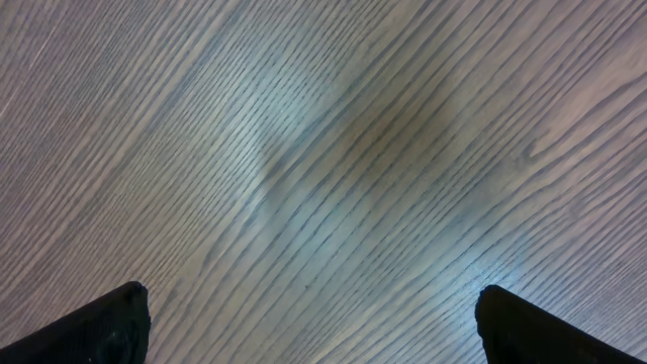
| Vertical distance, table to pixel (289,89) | 0.000 meters. |
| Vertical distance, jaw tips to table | 0.137 meters. |
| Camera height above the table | 0.223 meters. |
